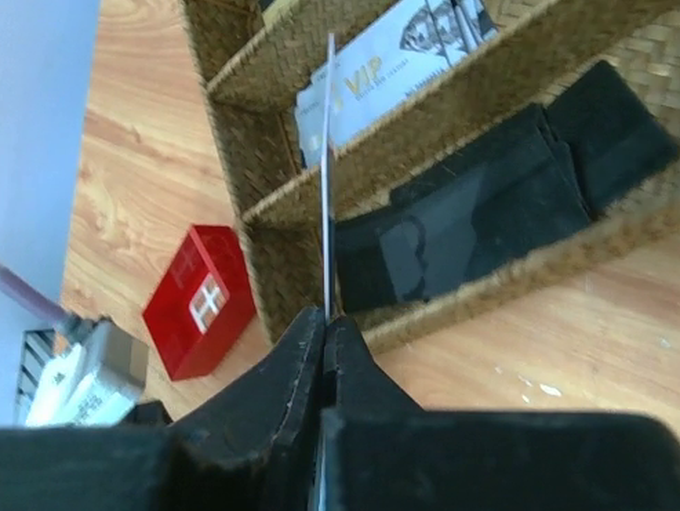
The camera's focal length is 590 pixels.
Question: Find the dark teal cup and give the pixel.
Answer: The camera can't see the dark teal cup from here.

Question: dist the spot at pixel 75,316 to the red block near 202,300, in mm?
Answer: approx. 151 mm

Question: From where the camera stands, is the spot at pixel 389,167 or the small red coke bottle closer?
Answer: I can't spot any small red coke bottle.

Question: How far is the spot at pixel 402,329 located from the spot at pixel 359,3, in mm?
Answer: approx. 174 mm

Question: So how far away from us is the spot at pixel 632,406 in this picture, in mm?
Answer: approx. 244 mm

